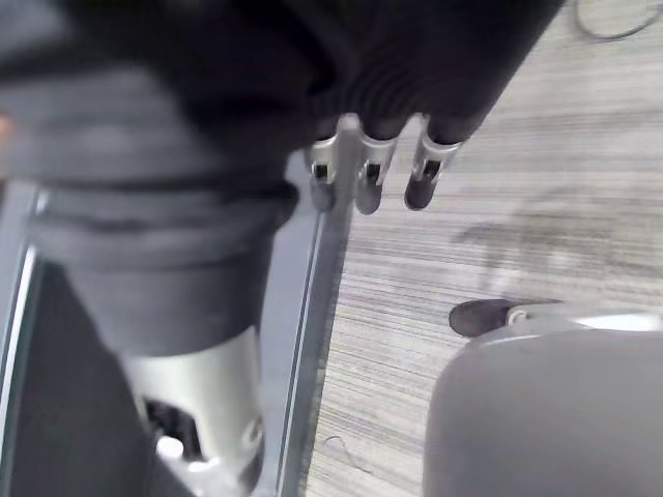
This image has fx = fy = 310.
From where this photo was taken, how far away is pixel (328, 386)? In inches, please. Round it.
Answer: 27 inches
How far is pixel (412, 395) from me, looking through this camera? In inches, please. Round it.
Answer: 24 inches
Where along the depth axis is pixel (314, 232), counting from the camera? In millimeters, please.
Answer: 552 millimeters
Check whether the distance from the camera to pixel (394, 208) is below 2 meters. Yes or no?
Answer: Yes
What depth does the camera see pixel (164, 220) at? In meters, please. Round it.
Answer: 0.06 meters
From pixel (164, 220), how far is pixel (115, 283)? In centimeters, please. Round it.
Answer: 2 centimeters
